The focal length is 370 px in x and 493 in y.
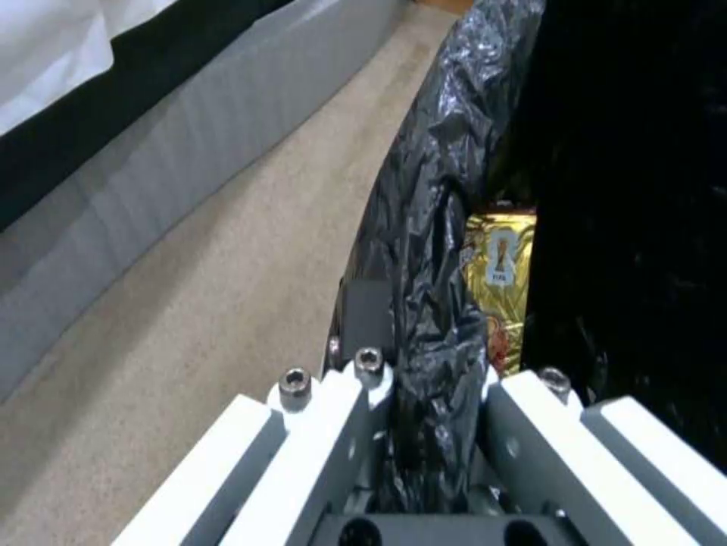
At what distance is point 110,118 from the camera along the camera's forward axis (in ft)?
1.497

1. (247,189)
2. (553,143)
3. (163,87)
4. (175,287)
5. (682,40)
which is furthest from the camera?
(247,189)

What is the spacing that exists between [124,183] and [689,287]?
0.630 m

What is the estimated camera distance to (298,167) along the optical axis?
75.4 centimetres

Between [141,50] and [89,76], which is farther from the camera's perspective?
[141,50]

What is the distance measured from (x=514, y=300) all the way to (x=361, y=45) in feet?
2.631

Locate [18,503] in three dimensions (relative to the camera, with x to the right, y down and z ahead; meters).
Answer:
(-0.403, 0.203, 0.425)

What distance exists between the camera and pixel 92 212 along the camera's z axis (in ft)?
1.663

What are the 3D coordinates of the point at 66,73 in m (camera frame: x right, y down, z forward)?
(-0.294, -0.147, 0.359)

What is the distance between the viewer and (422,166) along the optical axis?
0.378 feet

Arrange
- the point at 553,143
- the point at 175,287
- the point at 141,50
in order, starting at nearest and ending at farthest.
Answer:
the point at 553,143, the point at 141,50, the point at 175,287

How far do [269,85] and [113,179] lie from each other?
30.5cm

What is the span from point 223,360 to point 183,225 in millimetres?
233

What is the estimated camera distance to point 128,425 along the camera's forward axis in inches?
18.77

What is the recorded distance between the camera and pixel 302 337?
1.832ft

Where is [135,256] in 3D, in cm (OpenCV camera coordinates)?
(-37.4, -1.8, 59.9)

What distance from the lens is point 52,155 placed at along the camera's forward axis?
0.404 m

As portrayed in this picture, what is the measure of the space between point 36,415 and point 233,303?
0.877ft

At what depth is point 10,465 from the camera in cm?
44.4

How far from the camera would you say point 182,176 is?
621 millimetres

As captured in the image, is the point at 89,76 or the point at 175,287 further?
the point at 175,287

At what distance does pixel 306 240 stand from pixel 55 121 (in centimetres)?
36.0

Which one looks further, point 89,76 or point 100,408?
point 100,408
